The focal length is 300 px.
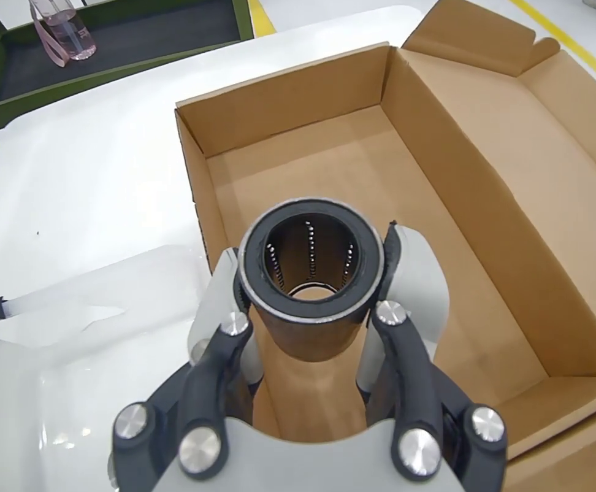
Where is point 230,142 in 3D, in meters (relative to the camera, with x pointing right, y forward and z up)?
(-0.069, 0.306, 0.106)

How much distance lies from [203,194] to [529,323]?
27.7 centimetres

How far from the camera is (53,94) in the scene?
624 millimetres

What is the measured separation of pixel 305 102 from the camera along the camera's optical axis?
29.1 cm

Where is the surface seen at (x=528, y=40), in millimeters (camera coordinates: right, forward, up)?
(257, 289, 231)

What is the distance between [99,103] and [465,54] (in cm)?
43.4

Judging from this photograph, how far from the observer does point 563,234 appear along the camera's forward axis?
177mm

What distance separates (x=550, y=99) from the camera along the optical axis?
0.305 metres

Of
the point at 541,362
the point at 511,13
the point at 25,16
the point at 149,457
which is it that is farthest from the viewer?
the point at 25,16

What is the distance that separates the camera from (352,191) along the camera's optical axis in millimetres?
278

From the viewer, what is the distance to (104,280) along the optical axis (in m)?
0.169

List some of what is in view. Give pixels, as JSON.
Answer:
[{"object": "black linear bearing", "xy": [308, 329]}]

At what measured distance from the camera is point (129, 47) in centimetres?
73.9

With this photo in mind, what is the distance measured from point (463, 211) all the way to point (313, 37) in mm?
311

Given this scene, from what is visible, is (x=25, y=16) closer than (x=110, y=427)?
No

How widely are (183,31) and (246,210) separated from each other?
729 mm

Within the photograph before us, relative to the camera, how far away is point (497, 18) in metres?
0.259

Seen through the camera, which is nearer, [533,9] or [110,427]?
[110,427]
